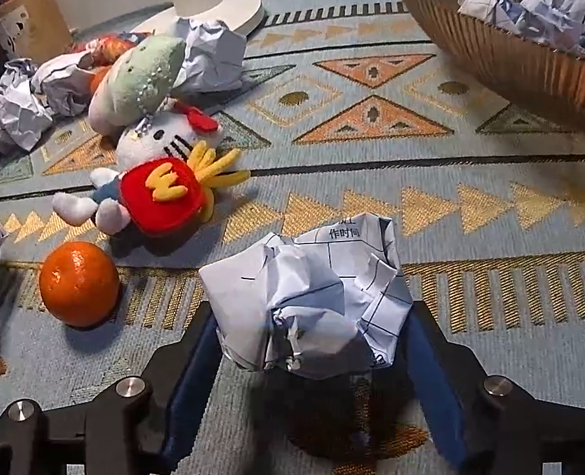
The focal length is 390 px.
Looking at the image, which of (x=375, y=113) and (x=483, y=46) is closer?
(x=483, y=46)

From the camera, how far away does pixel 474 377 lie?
3.05 inches

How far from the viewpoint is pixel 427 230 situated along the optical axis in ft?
0.522

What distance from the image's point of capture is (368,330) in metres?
0.100

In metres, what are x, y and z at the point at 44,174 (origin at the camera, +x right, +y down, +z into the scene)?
(-0.193, -0.045, 0.256)

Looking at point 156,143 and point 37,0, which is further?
point 37,0

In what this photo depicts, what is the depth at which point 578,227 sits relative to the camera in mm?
140

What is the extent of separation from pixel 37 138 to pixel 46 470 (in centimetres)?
31.0

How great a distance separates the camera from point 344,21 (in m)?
0.294

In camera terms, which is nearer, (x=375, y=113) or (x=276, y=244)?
(x=276, y=244)

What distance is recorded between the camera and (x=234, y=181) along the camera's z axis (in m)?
0.184

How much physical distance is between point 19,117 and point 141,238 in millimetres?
196

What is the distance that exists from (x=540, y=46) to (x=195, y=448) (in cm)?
19.1

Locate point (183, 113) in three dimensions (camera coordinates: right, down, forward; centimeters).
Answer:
(-5.8, -6.4, 19.3)

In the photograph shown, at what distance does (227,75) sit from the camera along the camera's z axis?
0.235 m

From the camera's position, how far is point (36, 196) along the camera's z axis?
24.2cm

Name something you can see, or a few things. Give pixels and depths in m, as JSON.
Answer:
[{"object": "bowl", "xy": [558, 77], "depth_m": 0.113}]

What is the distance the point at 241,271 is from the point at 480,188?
121mm
